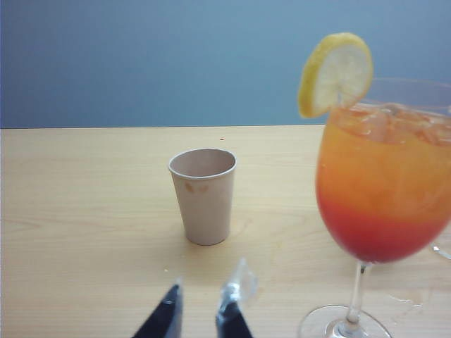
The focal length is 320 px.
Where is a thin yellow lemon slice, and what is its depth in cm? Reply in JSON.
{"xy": [335, 74], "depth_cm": 16.9}
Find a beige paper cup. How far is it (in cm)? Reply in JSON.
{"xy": [204, 194], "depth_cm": 32.4}
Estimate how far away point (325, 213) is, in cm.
18.1
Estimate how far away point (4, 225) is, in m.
0.407
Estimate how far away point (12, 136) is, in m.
0.700
